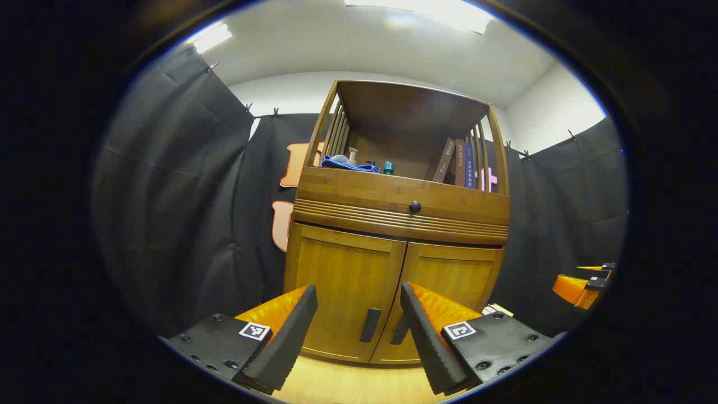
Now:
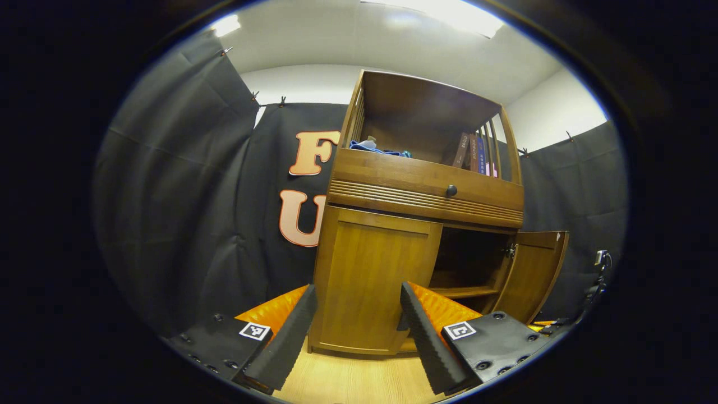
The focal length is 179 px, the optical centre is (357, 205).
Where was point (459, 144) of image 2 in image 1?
[444, 151]
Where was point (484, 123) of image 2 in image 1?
[473, 127]
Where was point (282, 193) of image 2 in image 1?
[274, 204]
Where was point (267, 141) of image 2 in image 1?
[261, 153]
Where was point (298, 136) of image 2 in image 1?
[289, 147]
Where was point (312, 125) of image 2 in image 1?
[302, 136]
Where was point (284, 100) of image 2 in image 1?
[276, 111]
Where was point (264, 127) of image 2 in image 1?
[258, 139]
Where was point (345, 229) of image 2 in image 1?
[308, 244]
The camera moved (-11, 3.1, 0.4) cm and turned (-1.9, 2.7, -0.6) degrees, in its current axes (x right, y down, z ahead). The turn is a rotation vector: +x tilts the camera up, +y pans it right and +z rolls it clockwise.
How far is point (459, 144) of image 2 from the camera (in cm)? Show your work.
Same point in image 1: (444, 151)
Lens distortion: too large to triangulate
Estimated depth ≈ 59.4 cm
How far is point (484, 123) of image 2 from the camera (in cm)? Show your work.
Same point in image 1: (473, 127)
Lens distortion: too large to triangulate
Estimated depth ≈ 58.7 cm
